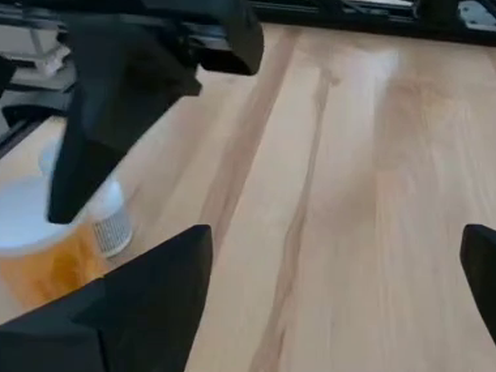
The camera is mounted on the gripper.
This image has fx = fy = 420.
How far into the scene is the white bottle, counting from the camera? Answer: 22.7 cm
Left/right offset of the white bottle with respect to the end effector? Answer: 11.1 cm to the left
